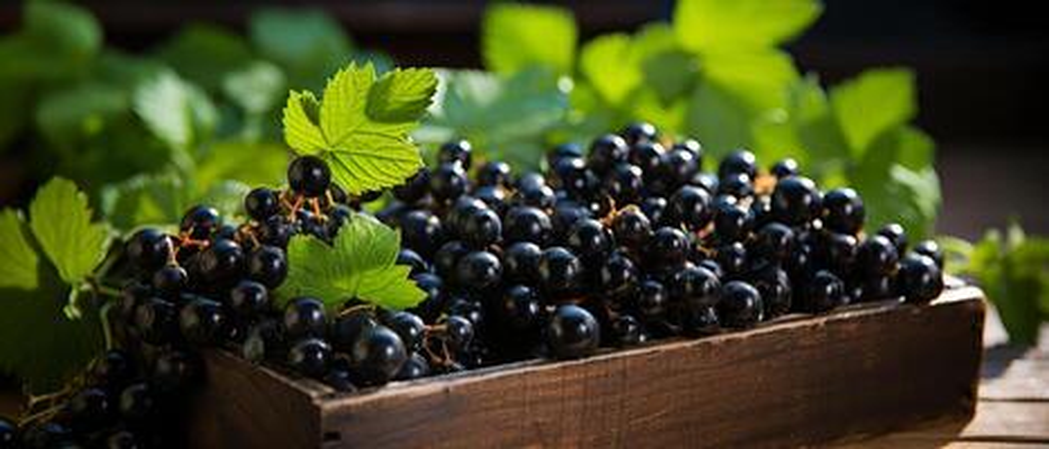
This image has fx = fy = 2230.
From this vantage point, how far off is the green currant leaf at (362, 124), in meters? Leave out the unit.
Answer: 0.555
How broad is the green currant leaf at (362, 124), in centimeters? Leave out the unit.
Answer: 3.6
